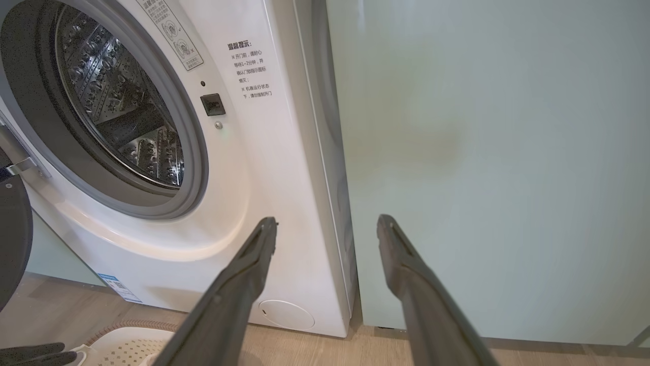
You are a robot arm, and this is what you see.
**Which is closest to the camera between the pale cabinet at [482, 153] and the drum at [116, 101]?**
That's the pale cabinet.

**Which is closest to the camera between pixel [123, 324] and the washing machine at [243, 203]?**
That's the washing machine at [243, 203].

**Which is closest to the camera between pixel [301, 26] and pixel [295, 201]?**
That's pixel [301, 26].

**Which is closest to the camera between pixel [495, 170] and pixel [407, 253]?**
That's pixel [407, 253].

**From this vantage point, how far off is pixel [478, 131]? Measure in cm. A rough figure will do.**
I'd say 22 cm.

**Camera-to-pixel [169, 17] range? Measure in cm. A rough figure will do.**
The depth is 22 cm.

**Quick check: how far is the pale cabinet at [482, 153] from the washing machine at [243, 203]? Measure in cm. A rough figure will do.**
That's roughly 28 cm.

